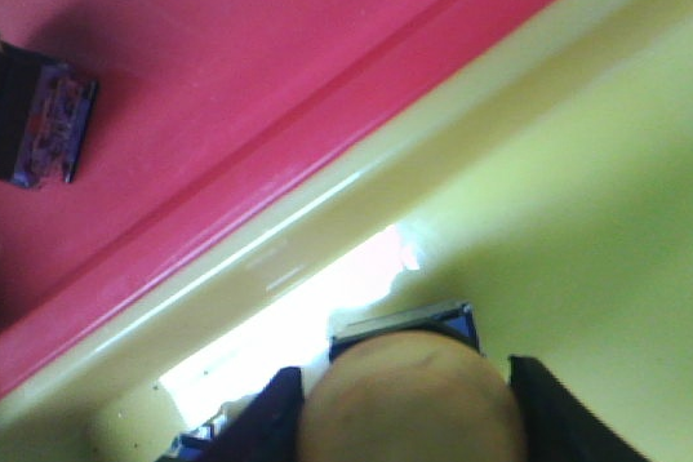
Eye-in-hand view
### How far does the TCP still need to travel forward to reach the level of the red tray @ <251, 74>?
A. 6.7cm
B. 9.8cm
B

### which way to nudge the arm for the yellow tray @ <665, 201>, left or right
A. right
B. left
A

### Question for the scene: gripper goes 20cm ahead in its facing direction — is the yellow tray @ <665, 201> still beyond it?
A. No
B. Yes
A

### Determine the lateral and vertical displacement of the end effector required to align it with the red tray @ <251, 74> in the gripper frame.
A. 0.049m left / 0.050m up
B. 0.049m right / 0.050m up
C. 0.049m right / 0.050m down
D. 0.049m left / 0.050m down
A

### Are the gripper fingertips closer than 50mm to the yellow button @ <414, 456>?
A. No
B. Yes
B

